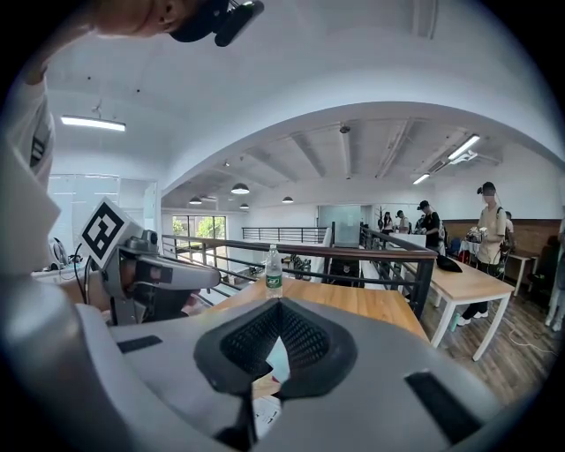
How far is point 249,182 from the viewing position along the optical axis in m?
5.857

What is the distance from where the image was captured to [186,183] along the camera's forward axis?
15.062 feet

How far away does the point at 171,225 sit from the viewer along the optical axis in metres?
4.503

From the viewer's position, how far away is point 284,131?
1.180 m

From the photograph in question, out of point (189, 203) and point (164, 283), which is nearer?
point (164, 283)

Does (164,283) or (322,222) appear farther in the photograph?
(322,222)

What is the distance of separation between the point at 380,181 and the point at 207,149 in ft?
21.675

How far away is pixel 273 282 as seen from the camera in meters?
0.665

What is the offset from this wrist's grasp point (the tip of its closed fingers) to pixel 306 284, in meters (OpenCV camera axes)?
(0.175, 0.334, 0.785)

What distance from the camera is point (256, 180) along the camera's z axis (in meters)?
5.493

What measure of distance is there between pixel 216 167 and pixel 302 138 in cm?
297.9

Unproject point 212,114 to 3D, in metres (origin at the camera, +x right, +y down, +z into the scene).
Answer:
(-1.175, -1.926, 1.646)

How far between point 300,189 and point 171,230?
5.986m

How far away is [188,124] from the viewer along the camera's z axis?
206.5 cm

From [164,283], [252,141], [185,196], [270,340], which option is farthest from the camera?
[185,196]

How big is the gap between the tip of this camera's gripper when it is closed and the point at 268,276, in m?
0.599

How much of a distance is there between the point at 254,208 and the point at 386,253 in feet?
22.580

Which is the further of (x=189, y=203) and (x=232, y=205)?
(x=232, y=205)

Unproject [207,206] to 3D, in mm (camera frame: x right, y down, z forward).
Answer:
(-3419, -1071, 5481)

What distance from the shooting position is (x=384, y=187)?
5.014 meters

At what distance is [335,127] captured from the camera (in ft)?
8.931

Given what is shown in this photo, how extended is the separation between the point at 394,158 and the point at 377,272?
12.252 ft

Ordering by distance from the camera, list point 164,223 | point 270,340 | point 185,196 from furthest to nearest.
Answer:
point 185,196 > point 164,223 > point 270,340

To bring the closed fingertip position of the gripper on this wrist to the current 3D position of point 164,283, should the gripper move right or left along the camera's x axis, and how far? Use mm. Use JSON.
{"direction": "left", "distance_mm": 137}

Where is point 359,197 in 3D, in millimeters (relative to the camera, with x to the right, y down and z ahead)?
(3487, -1480, 5467)

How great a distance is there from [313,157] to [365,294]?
187.81 inches

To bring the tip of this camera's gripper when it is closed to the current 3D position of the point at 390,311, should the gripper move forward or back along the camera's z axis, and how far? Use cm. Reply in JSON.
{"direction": "forward", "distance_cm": 38.2}
